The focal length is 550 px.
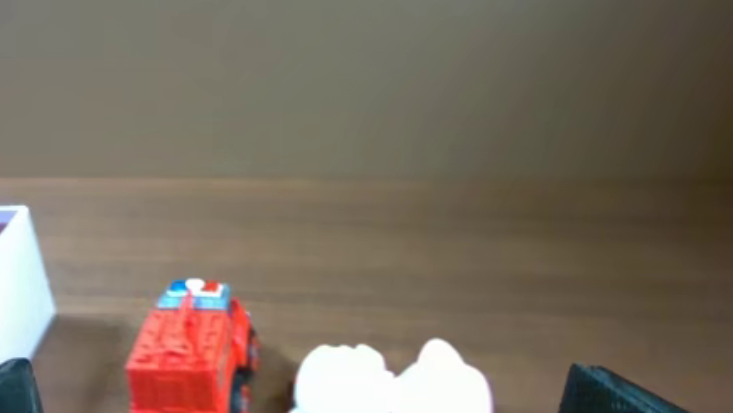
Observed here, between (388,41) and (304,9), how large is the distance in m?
0.095

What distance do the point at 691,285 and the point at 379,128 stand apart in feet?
1.086

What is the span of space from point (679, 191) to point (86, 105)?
67.6 cm

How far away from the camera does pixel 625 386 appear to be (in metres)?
0.085

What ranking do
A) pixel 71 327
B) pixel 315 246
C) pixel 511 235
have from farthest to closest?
pixel 511 235
pixel 315 246
pixel 71 327

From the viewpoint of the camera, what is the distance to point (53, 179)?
2.001 feet

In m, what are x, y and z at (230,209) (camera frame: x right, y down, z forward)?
(-0.144, 0.003, 0.563)

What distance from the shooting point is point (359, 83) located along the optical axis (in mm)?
600

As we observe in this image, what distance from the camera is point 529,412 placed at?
1.129 ft

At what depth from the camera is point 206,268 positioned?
1.519ft

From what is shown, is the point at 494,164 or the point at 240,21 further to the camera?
the point at 494,164

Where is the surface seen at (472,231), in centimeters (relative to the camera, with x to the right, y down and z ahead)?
(10.1, 2.4, 54.5)

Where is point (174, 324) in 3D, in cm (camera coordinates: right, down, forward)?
(-10.5, 6.4, 29.2)

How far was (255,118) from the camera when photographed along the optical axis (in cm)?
60.8

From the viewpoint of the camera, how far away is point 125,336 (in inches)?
14.99

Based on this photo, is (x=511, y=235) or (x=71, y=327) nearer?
(x=71, y=327)

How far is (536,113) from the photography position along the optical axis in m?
0.633

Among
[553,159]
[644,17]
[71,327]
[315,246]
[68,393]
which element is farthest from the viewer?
[553,159]

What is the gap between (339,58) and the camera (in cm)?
58.5

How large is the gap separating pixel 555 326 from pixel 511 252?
104 mm

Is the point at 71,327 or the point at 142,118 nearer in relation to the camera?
the point at 71,327

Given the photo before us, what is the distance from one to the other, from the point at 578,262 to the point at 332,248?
0.713ft

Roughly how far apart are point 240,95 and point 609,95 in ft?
1.348
